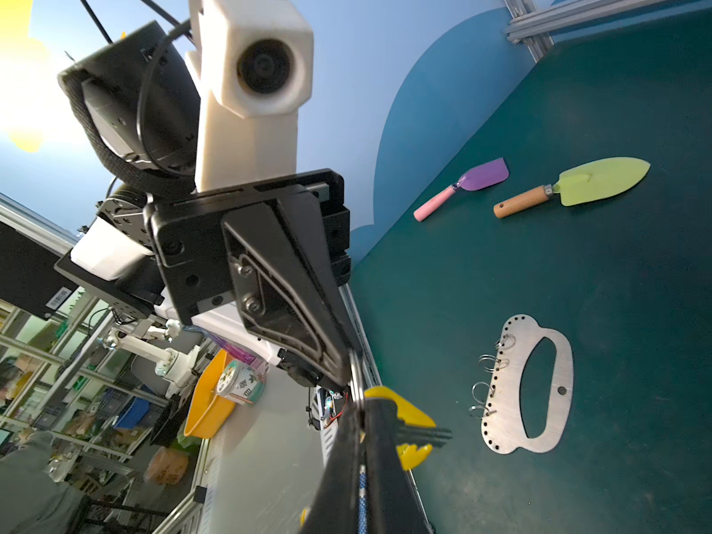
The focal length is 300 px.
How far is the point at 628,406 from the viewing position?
0.28 m

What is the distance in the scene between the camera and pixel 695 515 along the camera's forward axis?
0.22 meters

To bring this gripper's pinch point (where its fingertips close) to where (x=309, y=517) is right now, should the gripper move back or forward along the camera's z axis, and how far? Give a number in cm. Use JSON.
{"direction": "back", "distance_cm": 3.4}

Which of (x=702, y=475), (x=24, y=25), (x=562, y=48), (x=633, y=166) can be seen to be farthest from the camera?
(x=562, y=48)

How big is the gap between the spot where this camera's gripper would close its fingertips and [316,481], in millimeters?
492

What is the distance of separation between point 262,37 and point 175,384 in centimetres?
149.1

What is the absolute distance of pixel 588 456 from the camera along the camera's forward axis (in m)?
0.28

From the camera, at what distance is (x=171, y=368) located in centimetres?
128.8

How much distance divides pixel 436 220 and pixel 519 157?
18.5 cm

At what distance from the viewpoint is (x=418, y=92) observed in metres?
0.67

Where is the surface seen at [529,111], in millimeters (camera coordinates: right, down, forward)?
(356, -300, 588)

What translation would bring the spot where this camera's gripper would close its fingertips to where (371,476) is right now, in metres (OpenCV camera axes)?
(0.003, -0.004, -0.034)

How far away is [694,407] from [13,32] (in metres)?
1.02

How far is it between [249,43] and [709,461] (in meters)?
0.38

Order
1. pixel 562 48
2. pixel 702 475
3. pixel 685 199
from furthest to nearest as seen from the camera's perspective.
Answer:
1. pixel 562 48
2. pixel 685 199
3. pixel 702 475

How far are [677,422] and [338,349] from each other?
30.7 cm

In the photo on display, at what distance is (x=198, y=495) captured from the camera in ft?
2.37

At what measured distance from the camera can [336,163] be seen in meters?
0.70

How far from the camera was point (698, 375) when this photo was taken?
25.1 cm

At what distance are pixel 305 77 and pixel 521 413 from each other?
36.8cm

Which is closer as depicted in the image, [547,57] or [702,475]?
[702,475]

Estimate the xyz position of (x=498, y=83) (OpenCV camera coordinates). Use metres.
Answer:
(0.346, -0.417, 0.694)

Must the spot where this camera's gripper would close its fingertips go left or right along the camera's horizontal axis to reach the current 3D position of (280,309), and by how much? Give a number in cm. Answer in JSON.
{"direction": "left", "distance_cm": 3.7}

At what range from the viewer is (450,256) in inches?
21.36

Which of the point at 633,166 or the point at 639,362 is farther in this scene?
the point at 633,166

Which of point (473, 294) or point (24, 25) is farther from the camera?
point (24, 25)

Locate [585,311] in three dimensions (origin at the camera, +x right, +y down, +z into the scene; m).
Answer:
(0.256, 0.045, 0.335)
